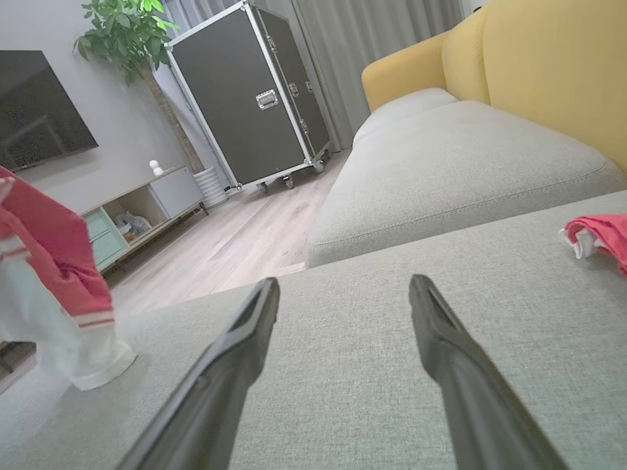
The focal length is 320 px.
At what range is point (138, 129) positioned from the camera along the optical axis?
3.090 meters

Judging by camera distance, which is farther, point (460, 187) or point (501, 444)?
point (460, 187)

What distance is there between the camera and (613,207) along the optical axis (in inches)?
11.44

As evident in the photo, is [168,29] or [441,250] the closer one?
[441,250]

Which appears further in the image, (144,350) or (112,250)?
(112,250)

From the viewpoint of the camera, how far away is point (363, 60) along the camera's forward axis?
3.191m

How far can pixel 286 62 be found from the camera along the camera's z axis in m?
2.665

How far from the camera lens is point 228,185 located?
3905 millimetres

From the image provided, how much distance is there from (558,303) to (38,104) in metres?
2.992

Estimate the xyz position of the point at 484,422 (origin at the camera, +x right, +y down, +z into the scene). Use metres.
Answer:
(0.033, 0.037, 0.057)

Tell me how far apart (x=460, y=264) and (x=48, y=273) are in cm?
38.7

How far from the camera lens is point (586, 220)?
0.659ft

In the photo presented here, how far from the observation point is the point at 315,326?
285 millimetres

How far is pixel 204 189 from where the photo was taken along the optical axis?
3.266 meters

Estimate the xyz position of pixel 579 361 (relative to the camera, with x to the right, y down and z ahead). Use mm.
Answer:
(148, 70, 160)

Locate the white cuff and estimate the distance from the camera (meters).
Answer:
[91,365], 0.339 meters

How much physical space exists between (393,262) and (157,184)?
8.759ft

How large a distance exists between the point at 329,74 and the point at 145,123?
1808 millimetres
